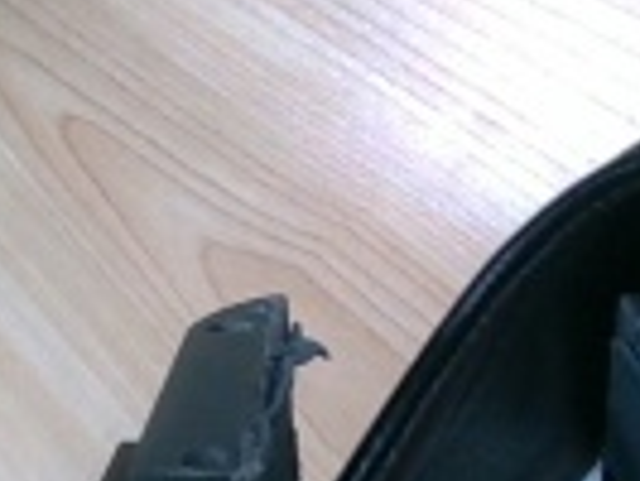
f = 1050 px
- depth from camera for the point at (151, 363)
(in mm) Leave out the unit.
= 226
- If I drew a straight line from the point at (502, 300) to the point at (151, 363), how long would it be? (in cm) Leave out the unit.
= 14.3
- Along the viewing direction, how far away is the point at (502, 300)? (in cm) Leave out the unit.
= 9.4
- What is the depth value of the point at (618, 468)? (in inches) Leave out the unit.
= 3.7
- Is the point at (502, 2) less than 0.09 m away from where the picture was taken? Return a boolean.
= False
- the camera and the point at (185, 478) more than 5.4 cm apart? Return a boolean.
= True
